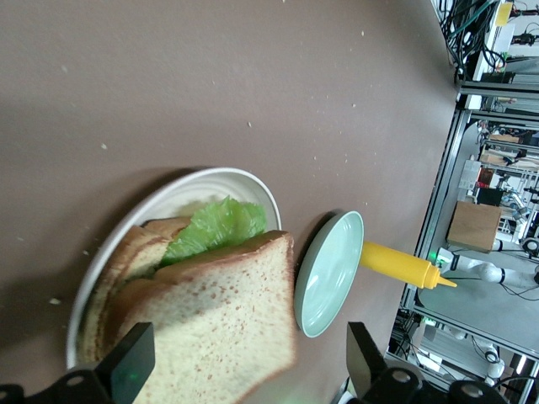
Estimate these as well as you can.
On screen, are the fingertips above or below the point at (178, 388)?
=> Above
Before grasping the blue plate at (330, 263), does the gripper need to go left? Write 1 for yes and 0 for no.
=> 0
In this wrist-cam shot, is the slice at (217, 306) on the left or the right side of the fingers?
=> Left
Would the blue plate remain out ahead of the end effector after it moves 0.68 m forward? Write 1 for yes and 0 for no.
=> 0
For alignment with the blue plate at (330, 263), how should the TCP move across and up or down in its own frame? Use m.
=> Right by 0.104 m and down by 0.063 m
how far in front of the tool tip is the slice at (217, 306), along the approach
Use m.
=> 0.044 m
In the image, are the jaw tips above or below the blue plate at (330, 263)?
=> Below
